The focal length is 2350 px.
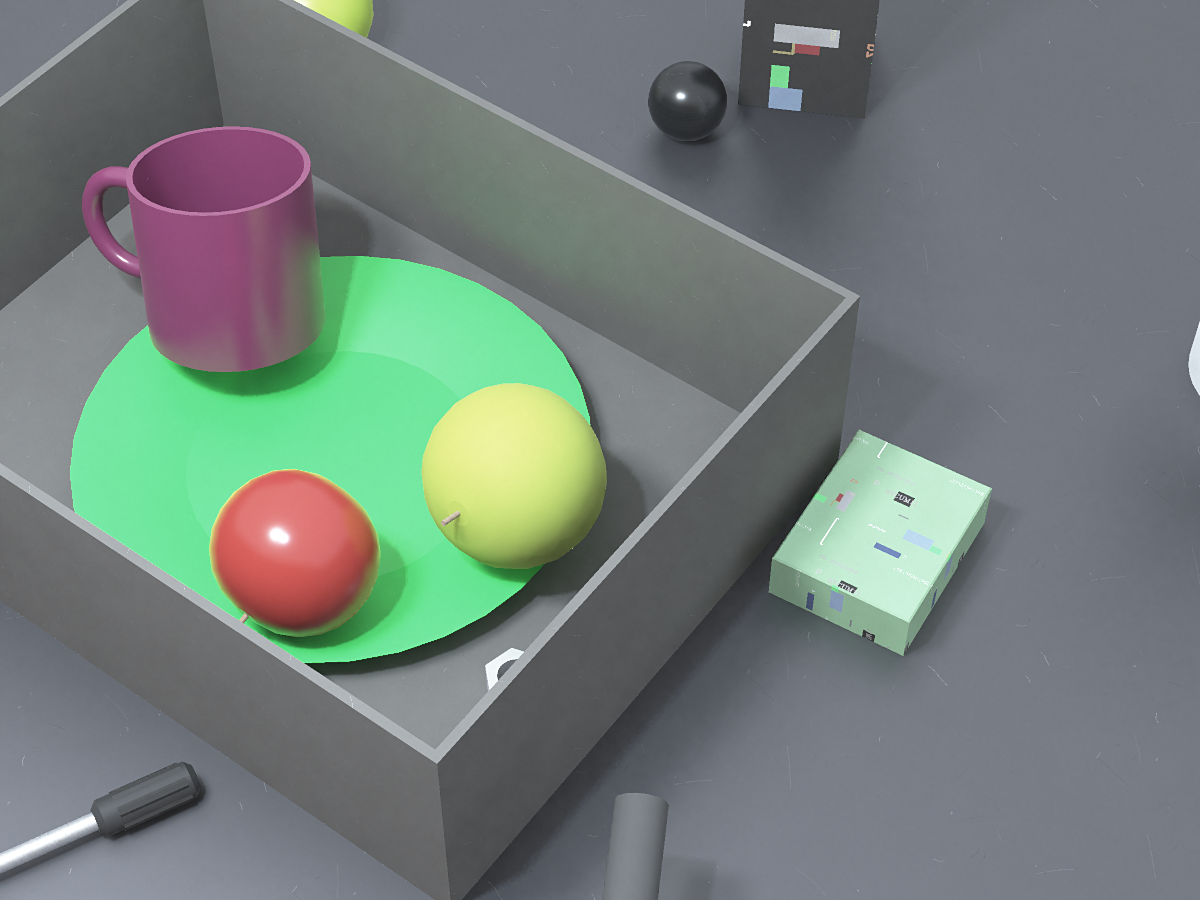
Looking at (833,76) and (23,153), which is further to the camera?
(833,76)

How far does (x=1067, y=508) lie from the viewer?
3.684 ft

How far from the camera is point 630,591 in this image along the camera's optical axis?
38.68 inches

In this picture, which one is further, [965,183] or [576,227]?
[965,183]

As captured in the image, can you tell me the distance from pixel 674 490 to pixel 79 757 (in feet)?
0.959

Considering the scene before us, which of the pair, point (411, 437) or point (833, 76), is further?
point (833, 76)

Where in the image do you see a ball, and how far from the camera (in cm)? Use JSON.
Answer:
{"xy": [687, 101], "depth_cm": 124.6}

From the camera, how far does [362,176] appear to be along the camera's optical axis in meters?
1.228

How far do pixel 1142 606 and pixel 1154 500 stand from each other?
0.208 ft

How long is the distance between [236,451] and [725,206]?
0.977ft

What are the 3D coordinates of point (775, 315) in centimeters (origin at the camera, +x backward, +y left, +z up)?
(-108.6, -8.1, 6.2)

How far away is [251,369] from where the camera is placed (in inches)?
44.02

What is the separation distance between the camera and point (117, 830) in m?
1.003

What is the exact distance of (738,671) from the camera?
1.064m

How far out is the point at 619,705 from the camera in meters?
1.042

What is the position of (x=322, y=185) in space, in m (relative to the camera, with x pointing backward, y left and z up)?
(-1.252, 0.148, 0.141)

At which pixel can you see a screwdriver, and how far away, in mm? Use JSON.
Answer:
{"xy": [115, 812], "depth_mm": 1000}

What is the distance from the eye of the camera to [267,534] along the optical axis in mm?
1006

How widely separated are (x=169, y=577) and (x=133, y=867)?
0.139 m
